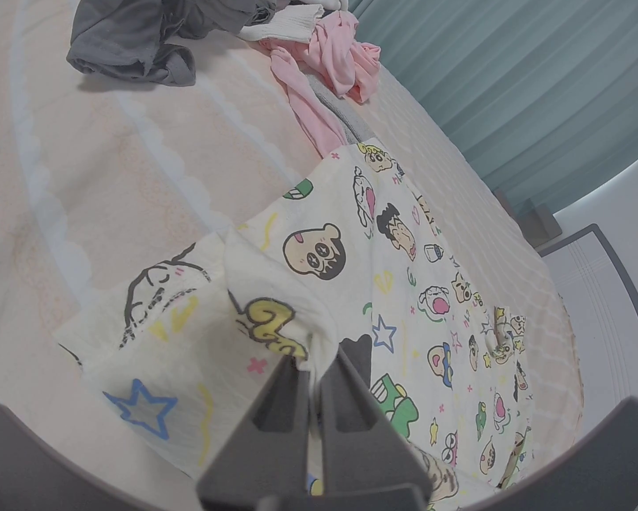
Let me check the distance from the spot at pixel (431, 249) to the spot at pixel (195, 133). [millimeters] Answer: Approximately 270 mm.
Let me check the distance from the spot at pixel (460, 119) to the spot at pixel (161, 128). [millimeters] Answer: Approximately 1439 mm.
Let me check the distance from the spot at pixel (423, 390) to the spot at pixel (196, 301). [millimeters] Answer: Approximately 178 mm.
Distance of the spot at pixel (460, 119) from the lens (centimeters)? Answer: Approximately 102.0 cm.
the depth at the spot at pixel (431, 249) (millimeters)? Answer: Approximately 261 mm.
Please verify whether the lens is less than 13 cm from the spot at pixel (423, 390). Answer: No.
